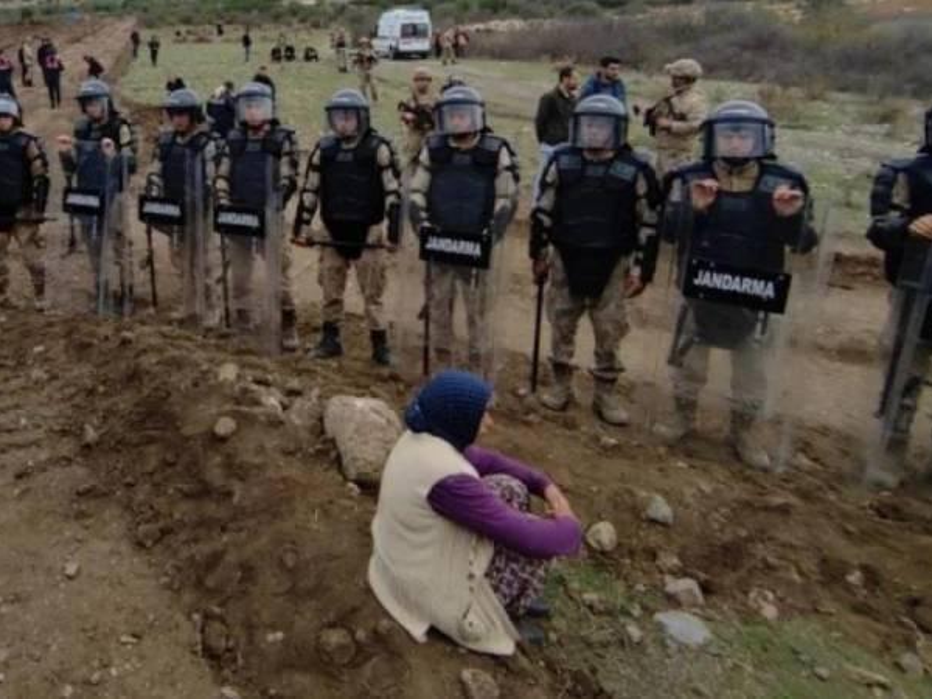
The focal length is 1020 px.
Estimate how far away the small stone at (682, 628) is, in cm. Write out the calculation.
Opposite edges: (653, 618), (712, 635)
True size ≈ 27.1 cm
Apparent size = √((712 - 653)² + (635 - 618)²) = 61 px
Depth = focal length · true size / apparent size = 1020 · 27.1 / 61 = 453.1 cm
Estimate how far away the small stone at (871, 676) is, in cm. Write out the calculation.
Opposite edges: (846, 668), (891, 686)
True size ≈ 20.3 cm
Apparent size = √((891 - 846)² + (686 - 668)²) = 48 px
Depth = focal length · true size / apparent size = 1020 · 20.3 / 48 = 431.4 cm
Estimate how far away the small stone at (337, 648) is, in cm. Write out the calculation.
Opposite edges: (318, 645), (356, 645)
True size ≈ 16.0 cm
Apparent size = 356 - 318 = 38 px
Depth = focal length · true size / apparent size = 1020 · 16.0 / 38 = 429.5 cm
